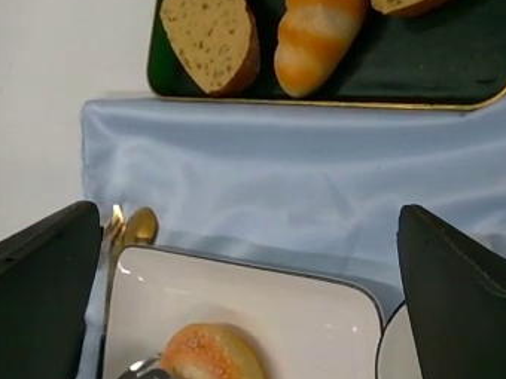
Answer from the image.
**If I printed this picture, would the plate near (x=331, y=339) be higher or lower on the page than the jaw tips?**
Lower.

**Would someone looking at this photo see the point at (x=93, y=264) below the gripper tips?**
Yes.

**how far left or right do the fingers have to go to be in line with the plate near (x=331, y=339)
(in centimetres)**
4.4cm to the right.

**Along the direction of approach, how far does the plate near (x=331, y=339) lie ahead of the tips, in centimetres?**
5.9cm.

